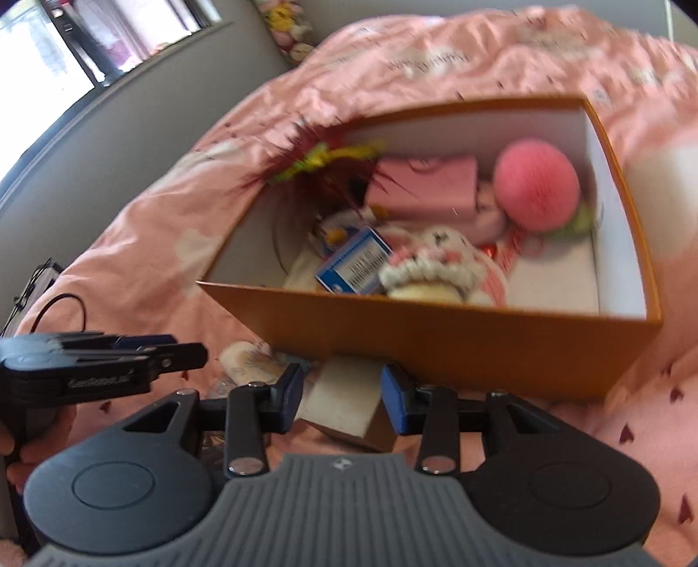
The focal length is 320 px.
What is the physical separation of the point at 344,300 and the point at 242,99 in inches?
80.75

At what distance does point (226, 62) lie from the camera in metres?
1.53

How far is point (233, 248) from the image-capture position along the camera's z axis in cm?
27.3

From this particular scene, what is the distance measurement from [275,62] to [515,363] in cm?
241.1

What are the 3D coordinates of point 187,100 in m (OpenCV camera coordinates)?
(-0.858, -1.057, 1.403)

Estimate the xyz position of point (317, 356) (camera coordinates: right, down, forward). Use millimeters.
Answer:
(-24, 54, 280)

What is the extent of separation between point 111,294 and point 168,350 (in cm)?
20.1

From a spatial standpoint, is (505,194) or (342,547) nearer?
(342,547)

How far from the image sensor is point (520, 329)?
0.13 meters

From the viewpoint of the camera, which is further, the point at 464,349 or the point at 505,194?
the point at 505,194

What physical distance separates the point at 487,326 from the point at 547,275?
15.3cm

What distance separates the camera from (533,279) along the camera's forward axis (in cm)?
24.9

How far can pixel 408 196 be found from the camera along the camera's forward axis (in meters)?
0.29

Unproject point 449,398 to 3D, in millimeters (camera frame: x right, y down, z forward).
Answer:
(30, 30, 88)

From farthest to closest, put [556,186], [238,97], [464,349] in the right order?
[238,97]
[556,186]
[464,349]

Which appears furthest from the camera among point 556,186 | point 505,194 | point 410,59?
point 410,59

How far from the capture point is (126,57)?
1.49 metres

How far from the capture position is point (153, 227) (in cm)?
39.3

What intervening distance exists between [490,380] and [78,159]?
1.67 meters

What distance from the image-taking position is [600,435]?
0.14 m

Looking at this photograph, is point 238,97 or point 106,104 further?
point 238,97

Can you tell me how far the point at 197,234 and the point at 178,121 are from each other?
1461 millimetres

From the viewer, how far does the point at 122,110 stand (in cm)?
112.2
